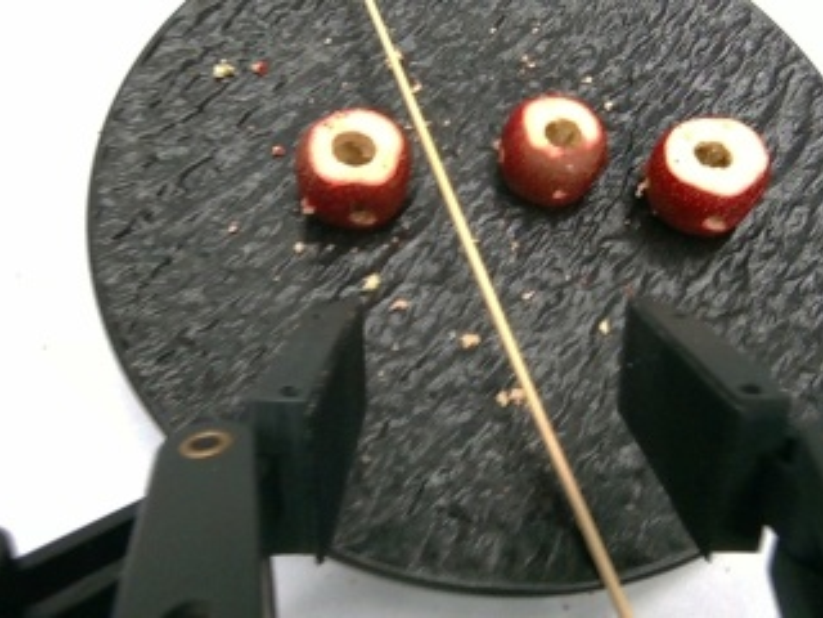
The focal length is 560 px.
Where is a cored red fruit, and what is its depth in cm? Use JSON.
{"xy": [356, 148], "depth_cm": 14.5}
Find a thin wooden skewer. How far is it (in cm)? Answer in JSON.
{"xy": [597, 549], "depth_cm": 11.1}
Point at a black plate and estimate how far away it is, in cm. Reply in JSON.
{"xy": [459, 521], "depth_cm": 11.7}
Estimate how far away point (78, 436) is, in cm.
13.7
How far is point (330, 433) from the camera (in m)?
0.077
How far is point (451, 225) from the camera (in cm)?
15.5
